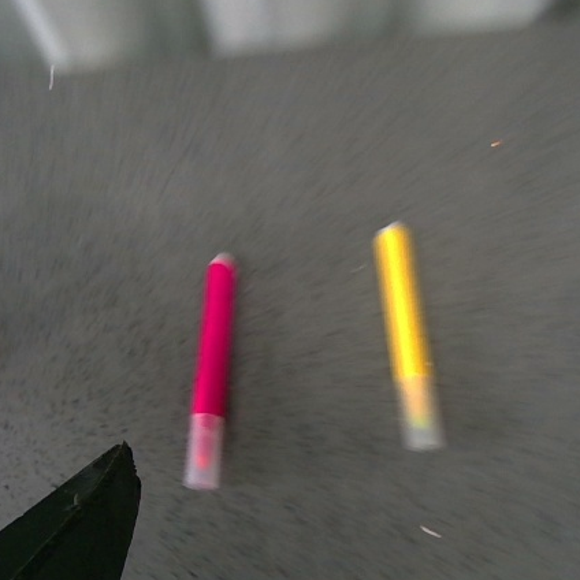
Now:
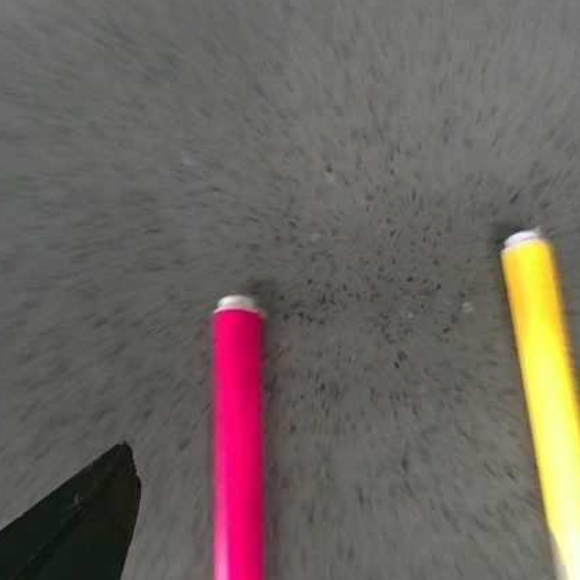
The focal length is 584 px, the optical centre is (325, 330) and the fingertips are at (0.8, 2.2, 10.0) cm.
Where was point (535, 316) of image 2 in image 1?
[395, 276]
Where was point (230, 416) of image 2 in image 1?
[211, 326]
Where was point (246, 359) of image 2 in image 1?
[225, 293]
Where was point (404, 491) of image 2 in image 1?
[312, 366]
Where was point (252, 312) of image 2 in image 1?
[230, 266]
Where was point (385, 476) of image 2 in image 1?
[301, 358]
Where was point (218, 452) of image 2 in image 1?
[202, 345]
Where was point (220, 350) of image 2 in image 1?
[209, 289]
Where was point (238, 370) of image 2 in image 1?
[219, 300]
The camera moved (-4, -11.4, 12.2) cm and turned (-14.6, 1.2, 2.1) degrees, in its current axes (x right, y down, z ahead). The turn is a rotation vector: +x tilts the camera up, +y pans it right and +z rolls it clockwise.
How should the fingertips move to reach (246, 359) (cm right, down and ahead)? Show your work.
Same point in image 1: (225, 293)
Lens distortion: small
Corrected for the turn = (225, 293) rotated by (14.6, -1.2, -2.1) degrees = (203, 142)
Parallax in y = 142 − 359 = -217 px
Pixels from centre = 142 − 330 = -188 px
Depth = (focal length × move down − pixels from centre × move ahead) ÷ parallax = (584 × (-11.4) − (-188) × 12.2) ÷ (-217) = (-6657.6 − (-2293.6)) ÷ (-217) = -4364 ÷ (-217) = 20.1 cm
Right of the camera = (x − centre x) × depth ÷ focal length = (246 − 325) × 20.1 ÷ 584 = -2.7 cm
Down from the camera = (y − centre y) × depth ÷ focal length = (359 − 330) × 20.1 ÷ 584 = 1.0 cm
Offset = (right, down, depth) − fingertips = (-2.7, 1.0, 20.1) − (0.8, 2.2, 10.0) = (-3.5, -1.2, 10.1) cm
Would the fingertips close on that exact spot? no
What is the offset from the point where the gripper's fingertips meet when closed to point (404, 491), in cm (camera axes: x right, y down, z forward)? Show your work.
Same point in image 1: (312, 366)
Lens distortion: small
Corrected for the turn = (312, 366) rotated by (14.6, -1.2, -2.1) degrees = (298, 216)
Parallax in y = 216 − 491 = -275 px
Pixels from centre = 216 − 330 = -114 px
Depth = (focal length × move down − pixels from centre × move ahead) ÷ parallax = (584 × (-11.4) − (-114) × 12.2) ÷ (-275) = (-6657.6 − (-1390.8)) ÷ (-275) = -5266.8 ÷ (-275) = 19.2 cm
Right of the camera = (x − centre x) × depth ÷ focal length = (404 − 325) × 19.2 ÷ 584 = 2.6 cm
Down from the camera = (y − centre y) × depth ÷ focal length = (491 − 330) × 19.2 ÷ 584 = 5.3 cm
Offset = (right, down, depth) − fingertips = (2.6, 5.3, 19.2) − (0.8, 2.2, 10.0) = (1.8, 3.1, 9.2) cm
Would the fingertips close on that exact spot? no
